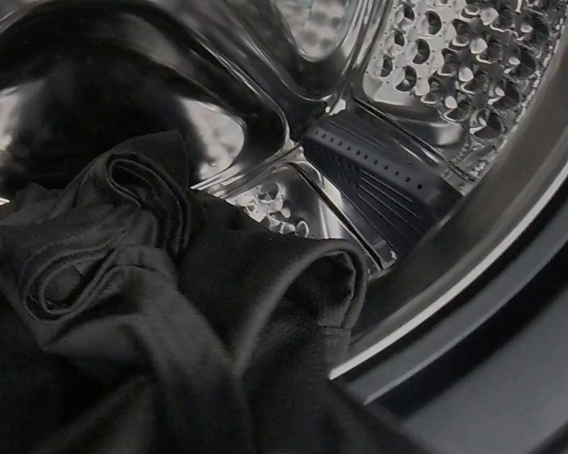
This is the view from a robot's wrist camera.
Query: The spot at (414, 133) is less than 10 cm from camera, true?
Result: no
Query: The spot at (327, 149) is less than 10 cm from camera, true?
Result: no
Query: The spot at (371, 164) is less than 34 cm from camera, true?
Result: yes
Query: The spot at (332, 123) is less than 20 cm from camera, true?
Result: no
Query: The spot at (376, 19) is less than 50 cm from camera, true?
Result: yes
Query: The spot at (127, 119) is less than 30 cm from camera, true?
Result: yes
